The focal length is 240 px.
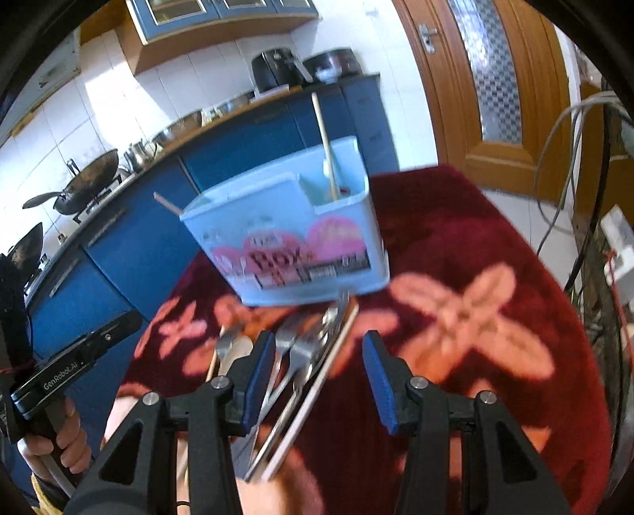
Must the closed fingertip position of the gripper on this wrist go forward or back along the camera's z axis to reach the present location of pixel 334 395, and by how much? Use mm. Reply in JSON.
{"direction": "forward", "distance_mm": 45}

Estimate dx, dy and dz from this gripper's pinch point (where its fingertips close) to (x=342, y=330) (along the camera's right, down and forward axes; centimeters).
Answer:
(2.1, 1.2, 8.7)

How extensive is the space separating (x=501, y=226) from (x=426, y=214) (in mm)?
106

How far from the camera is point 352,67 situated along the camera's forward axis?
98.6 cm

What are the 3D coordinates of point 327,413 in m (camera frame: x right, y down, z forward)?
(0.007, 0.103, 0.165)

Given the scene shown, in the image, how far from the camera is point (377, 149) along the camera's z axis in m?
1.257

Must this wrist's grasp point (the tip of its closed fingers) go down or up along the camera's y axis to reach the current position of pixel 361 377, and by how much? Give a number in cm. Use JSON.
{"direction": "down", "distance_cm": 4.2}

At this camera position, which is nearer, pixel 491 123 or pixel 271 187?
pixel 271 187

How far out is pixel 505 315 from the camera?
0.162 meters

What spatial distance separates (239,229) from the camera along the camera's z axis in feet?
0.696

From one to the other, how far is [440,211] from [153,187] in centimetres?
68.2

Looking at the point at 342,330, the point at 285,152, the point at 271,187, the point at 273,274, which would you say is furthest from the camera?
the point at 285,152

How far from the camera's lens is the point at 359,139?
3.667 feet

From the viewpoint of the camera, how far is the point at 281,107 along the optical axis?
74.9cm

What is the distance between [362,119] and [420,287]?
1.222m

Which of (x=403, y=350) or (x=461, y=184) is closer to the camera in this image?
(x=403, y=350)

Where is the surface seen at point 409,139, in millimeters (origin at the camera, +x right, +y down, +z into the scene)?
(573, -858, 1293)

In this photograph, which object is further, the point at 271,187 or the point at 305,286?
the point at 305,286

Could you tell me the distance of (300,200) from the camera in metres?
0.183

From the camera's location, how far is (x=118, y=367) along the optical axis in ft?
1.771

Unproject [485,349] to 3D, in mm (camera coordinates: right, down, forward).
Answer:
(128, 56, 150)

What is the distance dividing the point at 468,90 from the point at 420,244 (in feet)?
4.169

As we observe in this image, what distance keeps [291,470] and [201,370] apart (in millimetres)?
154

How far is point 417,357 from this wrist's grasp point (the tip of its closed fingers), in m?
0.091

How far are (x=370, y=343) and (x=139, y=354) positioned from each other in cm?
35.9

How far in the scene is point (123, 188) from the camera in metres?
0.461

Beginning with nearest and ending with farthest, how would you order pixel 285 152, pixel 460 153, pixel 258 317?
pixel 258 317, pixel 285 152, pixel 460 153
